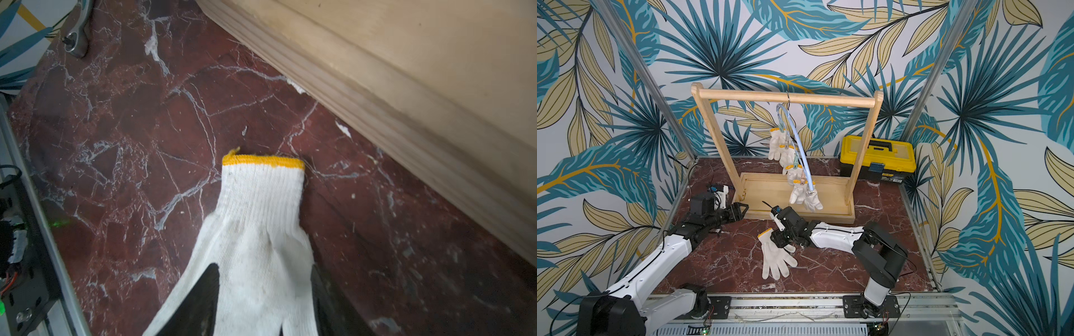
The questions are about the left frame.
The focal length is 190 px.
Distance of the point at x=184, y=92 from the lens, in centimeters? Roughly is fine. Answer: About 21 centimeters from the camera.
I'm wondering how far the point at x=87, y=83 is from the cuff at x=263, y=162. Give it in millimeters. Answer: That's roughly 296 millimeters.
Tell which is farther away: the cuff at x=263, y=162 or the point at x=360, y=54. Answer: The more distant is the cuff at x=263, y=162.
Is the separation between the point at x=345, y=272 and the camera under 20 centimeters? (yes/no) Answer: Yes.
